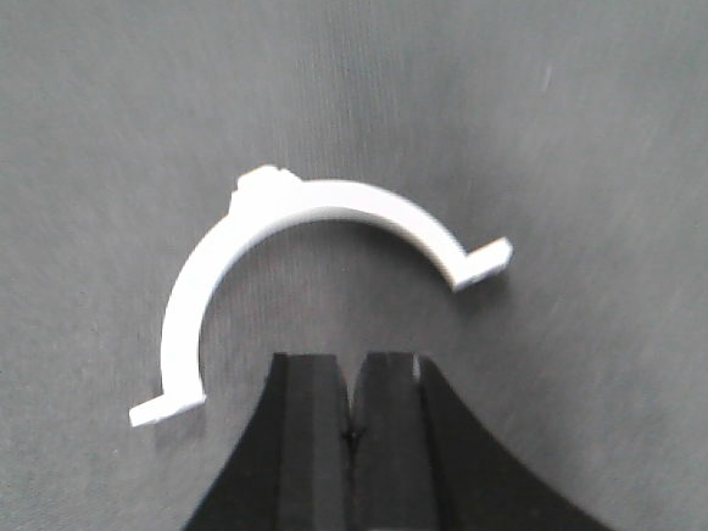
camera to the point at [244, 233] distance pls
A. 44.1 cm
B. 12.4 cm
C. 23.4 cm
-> C.
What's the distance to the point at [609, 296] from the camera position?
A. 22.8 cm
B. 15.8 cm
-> A.
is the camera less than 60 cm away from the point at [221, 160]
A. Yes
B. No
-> A.
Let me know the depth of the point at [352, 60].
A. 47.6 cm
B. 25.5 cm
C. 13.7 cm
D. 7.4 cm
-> B.
